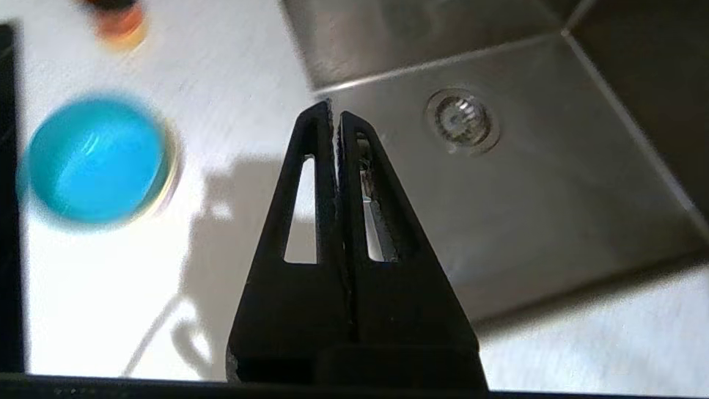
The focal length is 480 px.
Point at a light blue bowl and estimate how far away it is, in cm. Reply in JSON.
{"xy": [94, 166], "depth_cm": 43.7}
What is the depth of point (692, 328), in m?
0.378
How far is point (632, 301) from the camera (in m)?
0.390
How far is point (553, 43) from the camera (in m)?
0.807
